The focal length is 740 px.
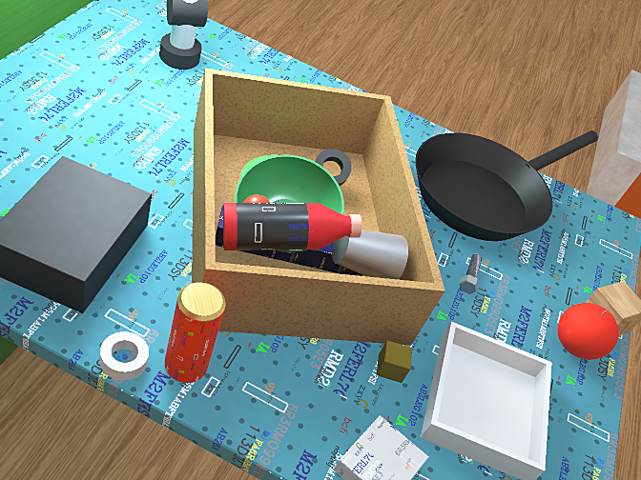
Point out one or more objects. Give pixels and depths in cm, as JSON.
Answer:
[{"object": "pan", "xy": [487, 184], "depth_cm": 129.9}, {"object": "cube", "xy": [394, 361], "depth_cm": 94.0}, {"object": "cup", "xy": [372, 254], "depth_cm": 97.4}, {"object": "can", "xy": [194, 331], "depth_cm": 79.8}]

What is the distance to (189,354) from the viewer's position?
2.720 feet

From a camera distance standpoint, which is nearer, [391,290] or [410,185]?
[391,290]

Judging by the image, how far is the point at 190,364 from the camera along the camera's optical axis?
84.3 centimetres

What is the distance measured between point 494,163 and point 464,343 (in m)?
0.425

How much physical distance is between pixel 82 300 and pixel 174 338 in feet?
0.464

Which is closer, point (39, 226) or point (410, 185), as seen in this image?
point (39, 226)

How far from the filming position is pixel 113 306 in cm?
92.2

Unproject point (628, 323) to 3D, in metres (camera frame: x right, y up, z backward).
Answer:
(0.449, -0.122, -1.103)

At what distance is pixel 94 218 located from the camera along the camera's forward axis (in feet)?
3.041

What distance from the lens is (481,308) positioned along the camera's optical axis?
3.592 feet

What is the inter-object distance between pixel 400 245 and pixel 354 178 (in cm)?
25.4

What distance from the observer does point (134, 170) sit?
109.7cm

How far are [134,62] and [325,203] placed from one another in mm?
485

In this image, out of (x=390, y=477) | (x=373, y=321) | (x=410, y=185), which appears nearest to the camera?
(x=390, y=477)

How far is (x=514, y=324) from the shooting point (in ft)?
3.579

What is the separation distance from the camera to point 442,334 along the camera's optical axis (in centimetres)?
103.9

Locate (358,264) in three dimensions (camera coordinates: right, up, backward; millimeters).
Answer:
(50, -32, -977)
